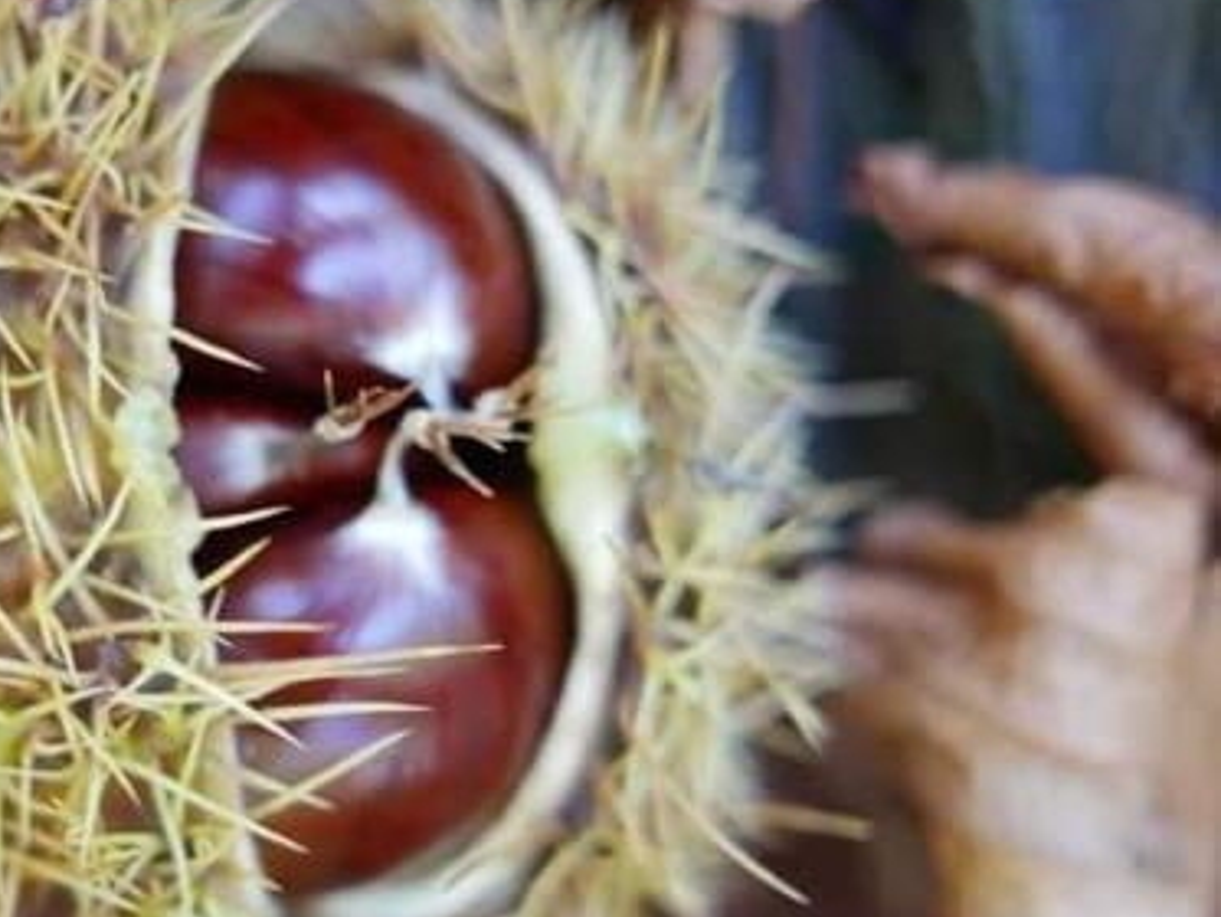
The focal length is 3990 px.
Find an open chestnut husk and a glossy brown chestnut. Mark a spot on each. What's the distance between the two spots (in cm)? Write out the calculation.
Open chestnut husk: pixel (220, 509), depth ≈ 21.7 cm
Glossy brown chestnut: pixel (446, 699), depth ≈ 22.3 cm
Offset across the image ≈ 1.6 cm
Depth offset = 22.3 - 21.7 = 0.6 cm
Straight-line distance = √(offset across the image² + depth offset²) = √(1.6² + 0.6²) = 1.7 cm
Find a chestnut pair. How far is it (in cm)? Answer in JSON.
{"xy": [364, 469], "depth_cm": 22.0}
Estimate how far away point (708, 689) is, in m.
0.23
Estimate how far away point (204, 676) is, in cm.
21.2
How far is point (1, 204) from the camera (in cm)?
21.7
